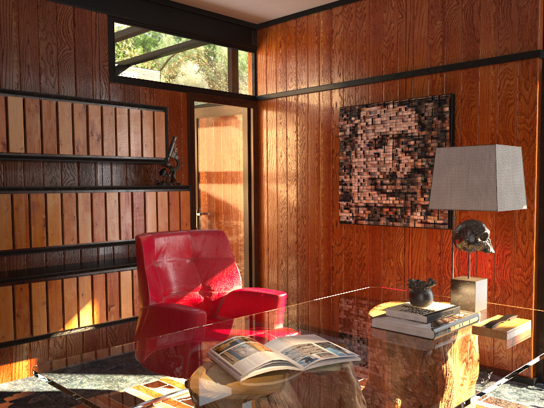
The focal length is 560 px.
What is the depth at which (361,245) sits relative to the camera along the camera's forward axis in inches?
164

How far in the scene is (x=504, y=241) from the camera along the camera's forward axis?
340 cm

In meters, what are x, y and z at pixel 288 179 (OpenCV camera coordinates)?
(0.14, -0.20, 4.68)

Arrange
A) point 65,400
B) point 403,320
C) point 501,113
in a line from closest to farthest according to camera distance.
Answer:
point 403,320 → point 65,400 → point 501,113

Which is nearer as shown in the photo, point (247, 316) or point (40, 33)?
point (247, 316)

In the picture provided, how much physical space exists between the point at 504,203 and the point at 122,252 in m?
2.68

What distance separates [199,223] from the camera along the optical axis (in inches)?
209

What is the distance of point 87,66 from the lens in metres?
3.83

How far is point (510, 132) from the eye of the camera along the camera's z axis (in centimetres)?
336

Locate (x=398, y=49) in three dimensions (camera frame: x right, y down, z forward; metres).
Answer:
(0.87, -1.07, 3.90)

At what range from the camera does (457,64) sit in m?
3.57

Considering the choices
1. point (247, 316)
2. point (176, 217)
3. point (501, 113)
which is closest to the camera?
point (247, 316)

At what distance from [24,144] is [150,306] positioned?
1315 millimetres

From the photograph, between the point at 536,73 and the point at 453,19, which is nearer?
the point at 536,73

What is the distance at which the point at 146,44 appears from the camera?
4.17 m

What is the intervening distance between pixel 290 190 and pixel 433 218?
137 centimetres

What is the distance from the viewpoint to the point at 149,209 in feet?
12.5

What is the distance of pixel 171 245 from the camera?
305 centimetres

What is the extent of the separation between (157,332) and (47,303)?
3.57ft

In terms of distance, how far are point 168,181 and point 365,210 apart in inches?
59.0

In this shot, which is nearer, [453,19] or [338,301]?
[338,301]

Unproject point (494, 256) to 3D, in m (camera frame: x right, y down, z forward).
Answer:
(1.38, 0.32, 3.45)

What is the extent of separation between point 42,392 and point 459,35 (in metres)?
3.35
